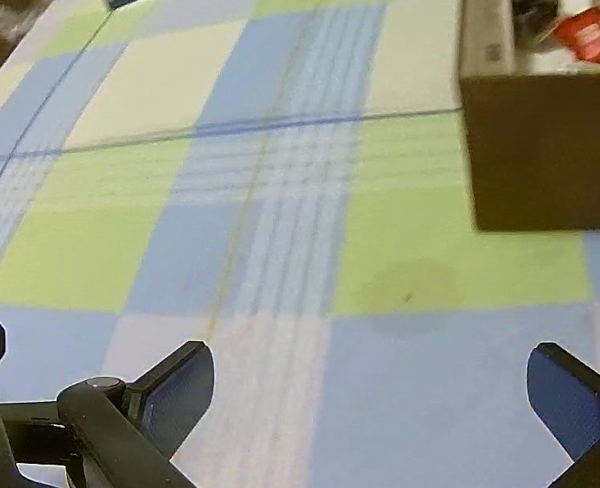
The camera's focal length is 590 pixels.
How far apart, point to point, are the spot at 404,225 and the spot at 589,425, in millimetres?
293
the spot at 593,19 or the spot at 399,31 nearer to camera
spot at 593,19
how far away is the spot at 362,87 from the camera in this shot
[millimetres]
479
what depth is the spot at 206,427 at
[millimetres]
327
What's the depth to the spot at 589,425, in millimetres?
91
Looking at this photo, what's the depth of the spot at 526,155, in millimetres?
298
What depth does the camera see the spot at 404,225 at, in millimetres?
380
